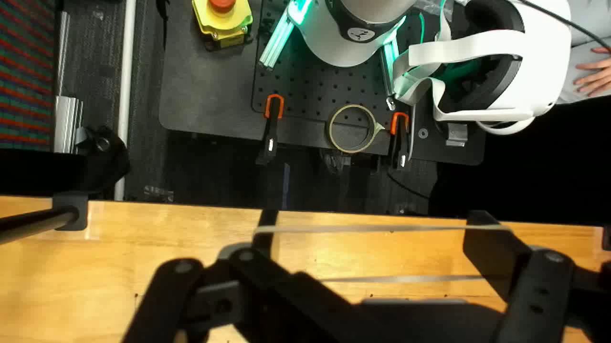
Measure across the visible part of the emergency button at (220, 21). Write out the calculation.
Physical span ≈ 8.2 cm
Edges: (199, 26), (251, 15)
Span in pixels = √((251 − 199)² + (26 − 15)²) = 53 px
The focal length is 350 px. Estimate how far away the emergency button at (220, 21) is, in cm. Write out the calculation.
Depth = focal length × physical span / span in pixels = 350 × 8.2 / 53 = 54.2 cm
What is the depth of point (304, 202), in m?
1.555
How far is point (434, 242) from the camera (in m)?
0.642
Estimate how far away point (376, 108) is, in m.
0.640
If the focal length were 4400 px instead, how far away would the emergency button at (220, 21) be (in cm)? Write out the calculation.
Depth = focal length × physical span / span in pixels = 4400 × 8.2 / 53 = 680.8 cm
